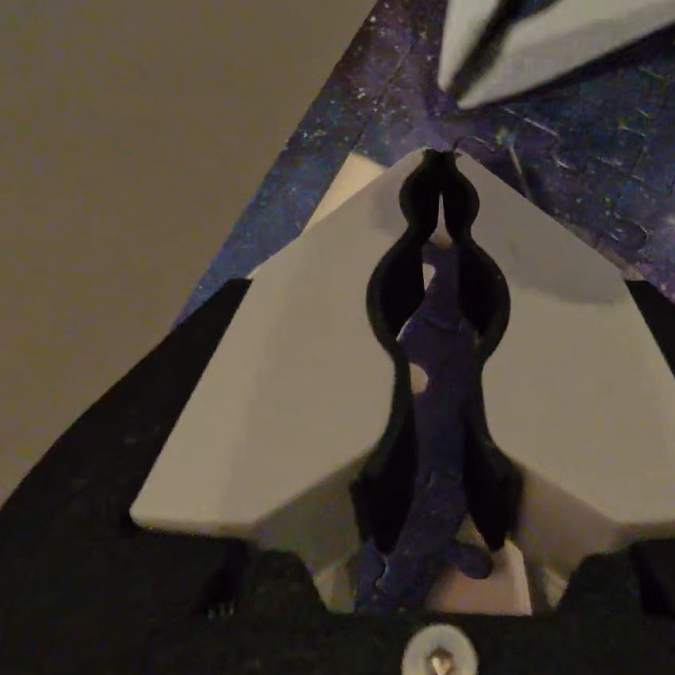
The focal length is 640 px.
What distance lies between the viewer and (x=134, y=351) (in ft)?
0.503

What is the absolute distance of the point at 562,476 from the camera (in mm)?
69

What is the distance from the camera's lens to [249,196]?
5.98 inches

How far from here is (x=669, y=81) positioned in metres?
0.142

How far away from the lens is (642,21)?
0.108m

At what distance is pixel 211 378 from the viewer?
8.7cm

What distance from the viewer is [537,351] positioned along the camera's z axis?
0.275 feet

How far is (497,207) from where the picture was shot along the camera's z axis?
11.0 centimetres

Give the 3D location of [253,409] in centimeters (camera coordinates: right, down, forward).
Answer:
(-0.9, 0.8, 8.2)

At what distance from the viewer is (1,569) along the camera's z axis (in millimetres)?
72
